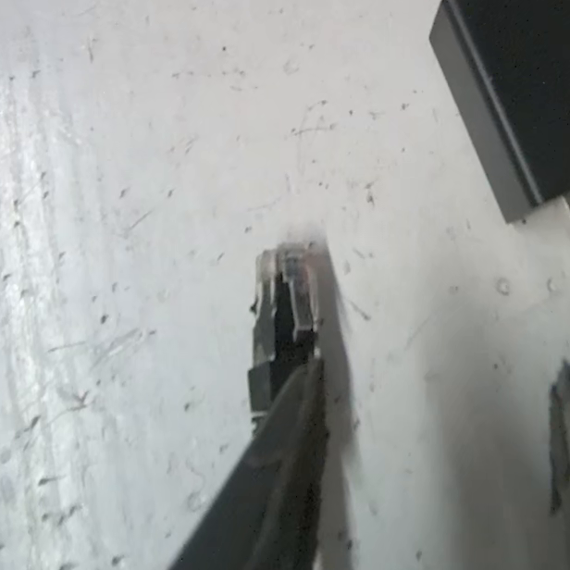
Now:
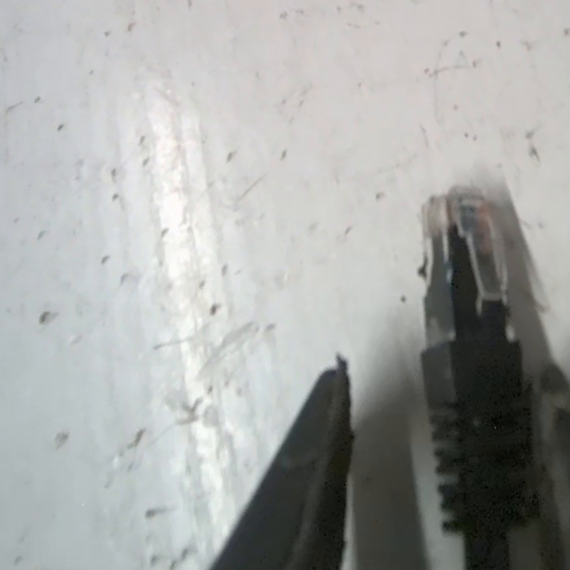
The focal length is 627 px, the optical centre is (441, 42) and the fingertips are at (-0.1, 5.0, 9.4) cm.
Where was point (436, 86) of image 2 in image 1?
[299, 143]
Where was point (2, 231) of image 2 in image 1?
out of view
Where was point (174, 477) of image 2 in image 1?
[64, 453]
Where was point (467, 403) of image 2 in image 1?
[278, 408]
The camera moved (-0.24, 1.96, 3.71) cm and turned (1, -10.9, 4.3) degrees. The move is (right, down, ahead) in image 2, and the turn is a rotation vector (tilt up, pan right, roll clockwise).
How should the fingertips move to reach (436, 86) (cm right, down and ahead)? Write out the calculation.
Same point in image 1: (299, 143)
Lens distortion: small, but non-square pixels can throw off triangulation
Estimated depth ≈ 12.1 cm
Right of the camera = (x − centre x) × depth / focal length = (436 − 441) × 12.1 / 627 = -0.1 cm
Down from the camera = (y − centre y) × depth / focal length = (86 − 42) × 12.1 / 627 = 0.8 cm
From the fingertips = (right, down, depth) − fingertips = (-0.1, 0.8, 12.1) − (-0.1, 5.0, 9.4) = (0.0, -4.2, 2.7) cm
Between the fingers? no
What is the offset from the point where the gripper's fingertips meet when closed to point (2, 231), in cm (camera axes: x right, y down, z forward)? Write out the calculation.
Same point in image 1: out of view, so can't triangulate
Estimated depth ≈ 12.0 cm
Right of the camera ≈ -8.4 cm
Down from the camera ≈ 3.4 cm
From the fingertips = (right, down, depth) − fingertips = (-8.4, 3.4, 12.0) − (-0.1, 5.0, 9.4) = (-8.3, -1.6, 2.6) cm
Between the fingers? no
